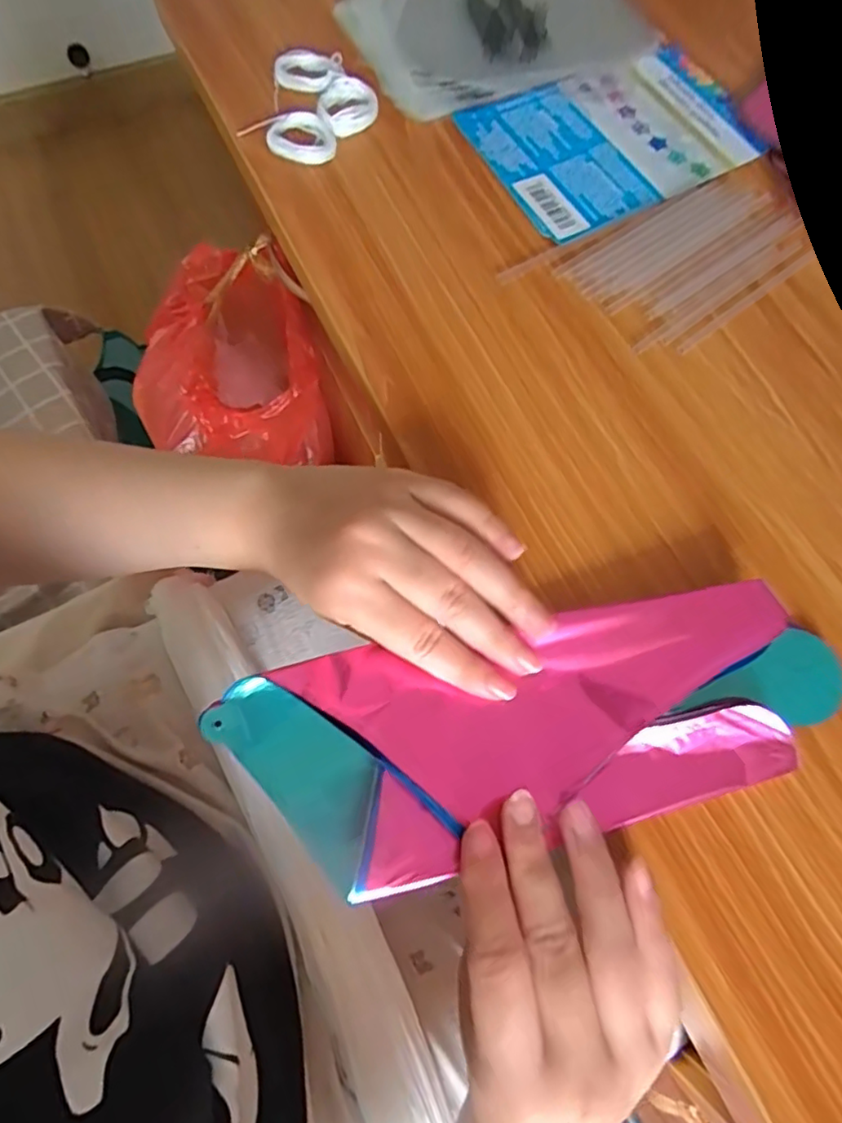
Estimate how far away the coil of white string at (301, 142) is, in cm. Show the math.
Edge pixels: (265, 139), (336, 139)
True span: about 4.4 cm
Span in the image = 336 - 265 = 71 px
Focal length: about 590 px
Distance from the camera = focal length * true span / span in the image = 590 * 4.4 / 71 = 36.6 cm
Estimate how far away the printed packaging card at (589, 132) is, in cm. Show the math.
Edge pixels: (502, 186), (723, 88)
True span: about 15.6 cm
Span in the image = sqrt((723 - 502)^2 + (186 - 88)^2) = 242 px
Distance from the camera = focal length * true span / span in the image = 590 * 15.6 / 242 = 38.0 cm
